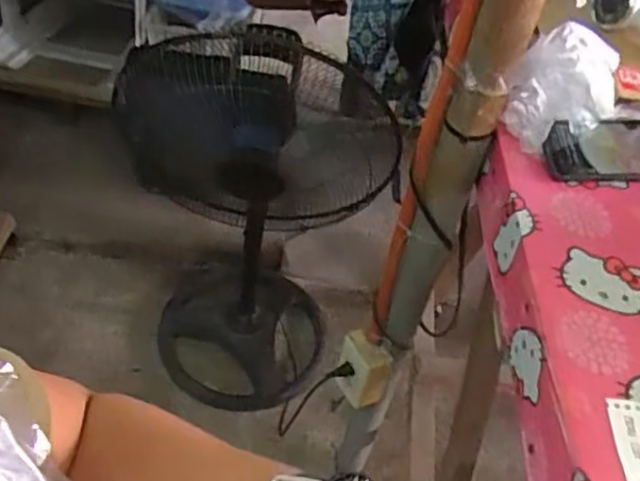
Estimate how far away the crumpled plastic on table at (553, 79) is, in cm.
70.1
